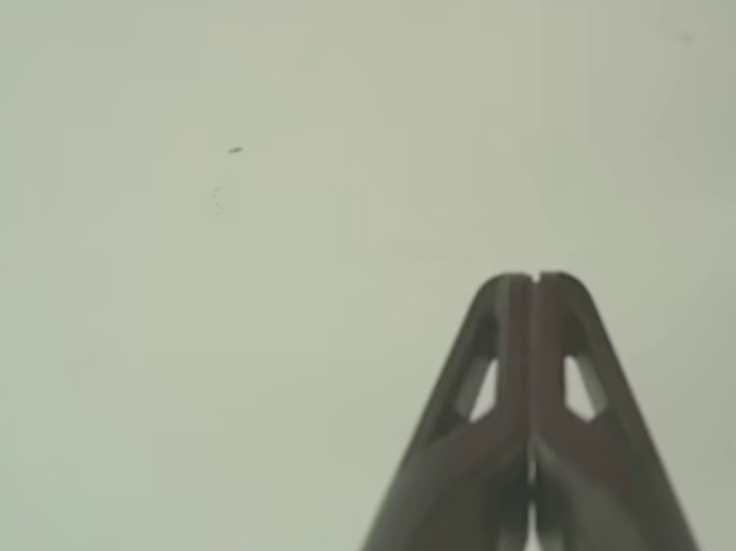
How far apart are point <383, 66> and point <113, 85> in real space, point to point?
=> 172 millimetres
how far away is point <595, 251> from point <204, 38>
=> 302 millimetres
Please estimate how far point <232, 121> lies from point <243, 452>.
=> 266 millimetres
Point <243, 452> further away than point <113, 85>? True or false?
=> true
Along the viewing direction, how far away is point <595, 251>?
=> 669 millimetres
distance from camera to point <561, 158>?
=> 643 millimetres
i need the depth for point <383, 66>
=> 625 millimetres
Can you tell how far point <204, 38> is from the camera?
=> 627 millimetres
